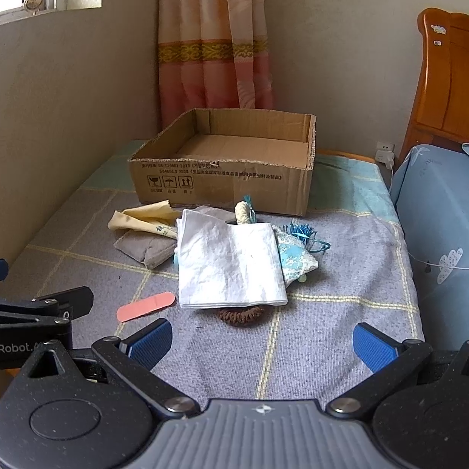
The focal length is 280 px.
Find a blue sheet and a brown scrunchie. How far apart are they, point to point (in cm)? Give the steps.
Blue sheet: at (446, 205), depth: about 69.4 cm
Brown scrunchie: at (238, 316), depth: about 25.7 cm
Gap in the image plane: about 59.6 cm
Depth gap = 69.4 - 25.7 = 43.7 cm
Distance = sqrt(gap in the image plane^2 + depth gap^2) = sqrt(59.6^2 + 43.7^2) = 73.9 cm
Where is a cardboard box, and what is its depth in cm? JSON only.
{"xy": [196, 163], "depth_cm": 33.4}
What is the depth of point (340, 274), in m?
0.31
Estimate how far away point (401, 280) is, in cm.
30.9
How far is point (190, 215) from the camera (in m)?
0.27
